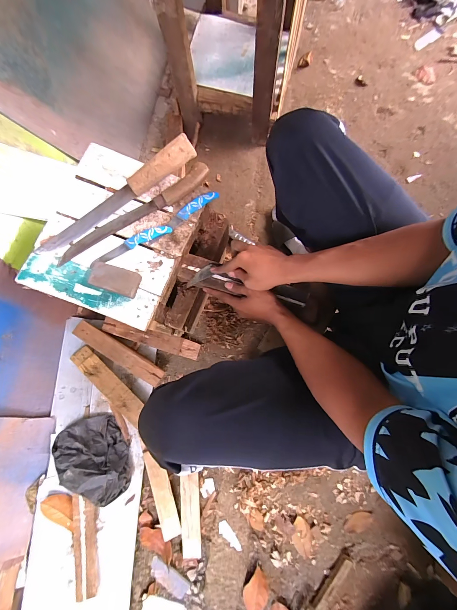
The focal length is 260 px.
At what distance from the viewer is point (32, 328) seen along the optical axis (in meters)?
0.759

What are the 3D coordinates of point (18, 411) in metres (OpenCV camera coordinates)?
(-0.578, 0.297, 0.715)

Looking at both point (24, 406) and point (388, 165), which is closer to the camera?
point (24, 406)

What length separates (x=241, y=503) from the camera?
0.742 metres

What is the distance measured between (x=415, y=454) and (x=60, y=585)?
3.365ft

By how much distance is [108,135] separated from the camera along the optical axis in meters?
0.930

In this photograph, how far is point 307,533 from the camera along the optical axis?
0.728 m

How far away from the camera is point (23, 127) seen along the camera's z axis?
77.3 cm

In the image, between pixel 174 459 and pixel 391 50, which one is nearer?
pixel 174 459

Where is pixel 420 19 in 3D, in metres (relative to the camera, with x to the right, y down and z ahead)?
(0.914, -1.341, 1.279)

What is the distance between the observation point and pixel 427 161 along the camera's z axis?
104.1cm

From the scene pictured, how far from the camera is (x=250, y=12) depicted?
1.313m

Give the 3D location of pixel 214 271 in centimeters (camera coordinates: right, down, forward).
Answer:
(-2.9, -6.8, 55.4)

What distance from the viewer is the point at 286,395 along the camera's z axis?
0.368 metres

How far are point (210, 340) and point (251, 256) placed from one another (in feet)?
1.431

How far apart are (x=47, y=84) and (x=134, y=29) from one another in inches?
19.39

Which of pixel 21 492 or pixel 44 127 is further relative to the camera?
pixel 44 127

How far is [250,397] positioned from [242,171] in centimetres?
91.2

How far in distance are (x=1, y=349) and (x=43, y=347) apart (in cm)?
9.3

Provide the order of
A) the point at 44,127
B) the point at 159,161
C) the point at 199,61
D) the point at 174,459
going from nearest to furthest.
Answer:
the point at 174,459 < the point at 159,161 < the point at 44,127 < the point at 199,61

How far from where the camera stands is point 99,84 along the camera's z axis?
915 millimetres

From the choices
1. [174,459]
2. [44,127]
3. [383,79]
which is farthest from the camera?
[383,79]

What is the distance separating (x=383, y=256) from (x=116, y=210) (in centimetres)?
51.9
